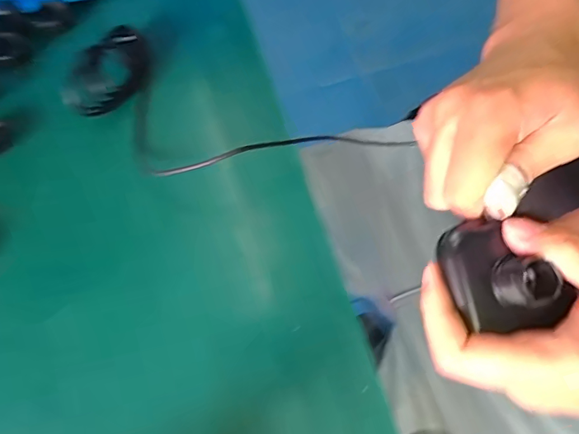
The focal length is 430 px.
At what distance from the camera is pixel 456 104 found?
0.200 meters

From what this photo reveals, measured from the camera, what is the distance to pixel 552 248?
177 mm

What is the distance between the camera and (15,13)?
12.98 inches

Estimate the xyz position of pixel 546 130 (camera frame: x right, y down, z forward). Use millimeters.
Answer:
(115, -39, 192)

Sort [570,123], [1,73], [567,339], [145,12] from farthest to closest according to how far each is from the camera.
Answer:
1. [145,12]
2. [1,73]
3. [570,123]
4. [567,339]

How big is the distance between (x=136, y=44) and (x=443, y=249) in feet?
0.887

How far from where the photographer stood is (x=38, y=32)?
0.334 metres

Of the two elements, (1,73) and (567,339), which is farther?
(1,73)

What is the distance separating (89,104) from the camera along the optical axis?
0.302 metres

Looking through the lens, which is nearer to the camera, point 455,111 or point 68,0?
point 455,111

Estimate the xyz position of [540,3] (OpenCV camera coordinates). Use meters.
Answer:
(0.144, -0.123, 0.246)

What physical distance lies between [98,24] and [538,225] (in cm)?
34.1

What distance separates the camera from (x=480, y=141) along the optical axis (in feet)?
0.628

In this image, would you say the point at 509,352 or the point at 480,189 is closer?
the point at 509,352

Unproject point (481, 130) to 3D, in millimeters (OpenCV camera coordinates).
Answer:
(85, -39, 190)

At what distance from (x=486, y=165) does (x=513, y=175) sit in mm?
14

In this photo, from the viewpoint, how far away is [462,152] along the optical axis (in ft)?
0.645

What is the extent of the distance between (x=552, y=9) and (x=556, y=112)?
0.090m

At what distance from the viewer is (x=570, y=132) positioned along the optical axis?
19.0cm

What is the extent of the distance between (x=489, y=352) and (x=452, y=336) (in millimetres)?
14

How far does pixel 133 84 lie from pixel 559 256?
0.292 metres

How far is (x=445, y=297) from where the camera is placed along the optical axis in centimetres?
18.8

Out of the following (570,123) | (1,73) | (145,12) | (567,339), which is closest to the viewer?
(567,339)
